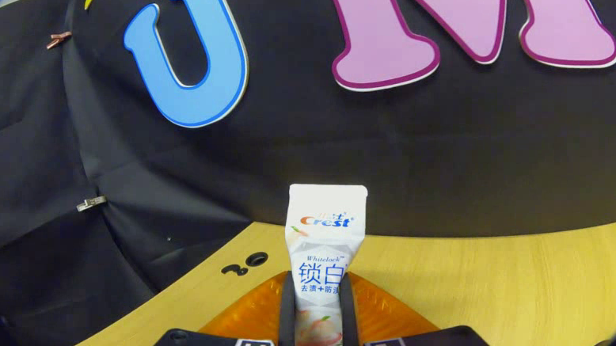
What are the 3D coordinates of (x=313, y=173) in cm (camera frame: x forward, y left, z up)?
(40.8, -0.8, 0.0)

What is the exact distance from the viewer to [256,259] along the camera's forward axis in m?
0.52

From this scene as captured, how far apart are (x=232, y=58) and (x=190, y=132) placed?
0.689 ft

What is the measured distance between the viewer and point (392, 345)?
6.3 cm

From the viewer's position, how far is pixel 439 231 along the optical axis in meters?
0.40

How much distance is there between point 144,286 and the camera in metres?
0.72

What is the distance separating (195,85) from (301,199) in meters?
0.33

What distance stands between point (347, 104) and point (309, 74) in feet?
0.20

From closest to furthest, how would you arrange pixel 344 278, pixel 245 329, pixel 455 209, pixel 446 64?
pixel 245 329, pixel 344 278, pixel 446 64, pixel 455 209

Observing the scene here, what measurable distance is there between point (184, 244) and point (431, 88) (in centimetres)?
79.6

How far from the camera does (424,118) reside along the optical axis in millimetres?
266

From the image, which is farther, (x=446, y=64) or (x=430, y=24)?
(x=446, y=64)

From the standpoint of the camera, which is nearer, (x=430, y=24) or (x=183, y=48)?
(x=430, y=24)

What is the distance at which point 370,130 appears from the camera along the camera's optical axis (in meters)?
0.31

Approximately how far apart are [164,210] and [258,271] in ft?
1.20

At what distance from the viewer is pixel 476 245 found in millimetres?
366

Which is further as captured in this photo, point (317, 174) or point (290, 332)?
point (317, 174)

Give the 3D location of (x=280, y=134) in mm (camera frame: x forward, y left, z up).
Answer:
(373, 41, 64)

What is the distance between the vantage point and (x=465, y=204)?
330 millimetres

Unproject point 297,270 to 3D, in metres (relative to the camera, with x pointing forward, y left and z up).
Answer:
(0.130, 0.006, -0.061)

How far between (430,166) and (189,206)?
591 millimetres

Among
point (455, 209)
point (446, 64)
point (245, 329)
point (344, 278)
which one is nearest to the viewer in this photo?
point (245, 329)

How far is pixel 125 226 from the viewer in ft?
2.26
